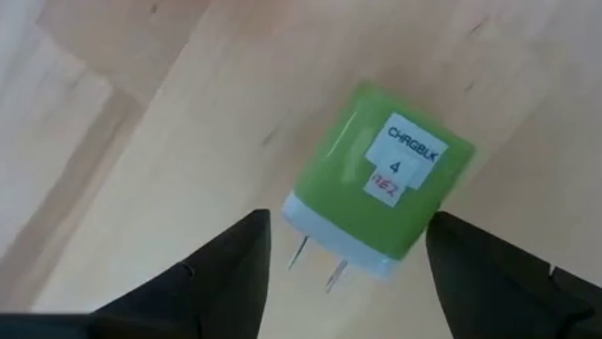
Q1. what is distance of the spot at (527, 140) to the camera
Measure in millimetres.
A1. 118

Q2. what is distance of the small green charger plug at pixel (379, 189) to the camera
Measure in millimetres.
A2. 96

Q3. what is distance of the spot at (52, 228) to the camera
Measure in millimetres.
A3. 149

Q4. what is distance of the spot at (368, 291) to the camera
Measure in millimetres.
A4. 135

